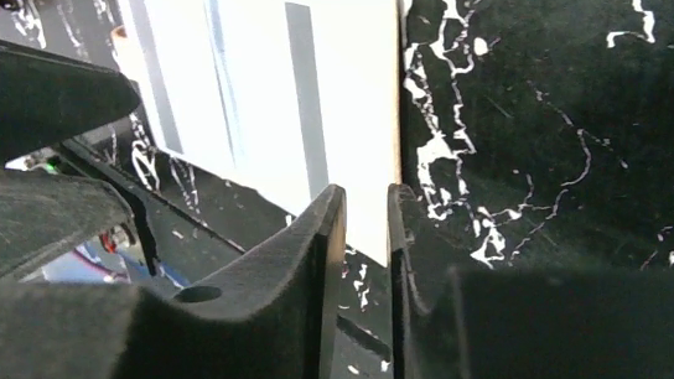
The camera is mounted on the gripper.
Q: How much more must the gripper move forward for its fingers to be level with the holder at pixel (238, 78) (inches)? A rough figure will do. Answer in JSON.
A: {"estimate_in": 3}
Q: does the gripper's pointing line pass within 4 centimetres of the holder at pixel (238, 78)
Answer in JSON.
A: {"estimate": false}
